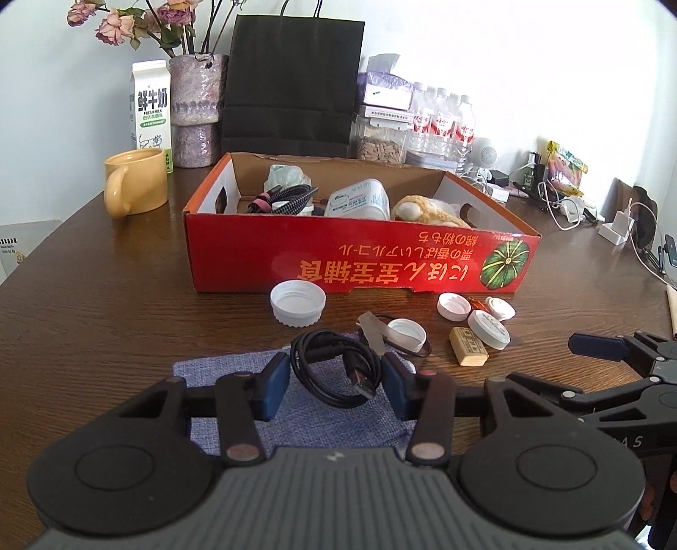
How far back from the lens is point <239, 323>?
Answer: ~0.226 m.
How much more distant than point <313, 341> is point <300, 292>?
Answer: ~0.083 m.
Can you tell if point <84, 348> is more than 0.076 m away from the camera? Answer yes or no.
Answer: Yes.
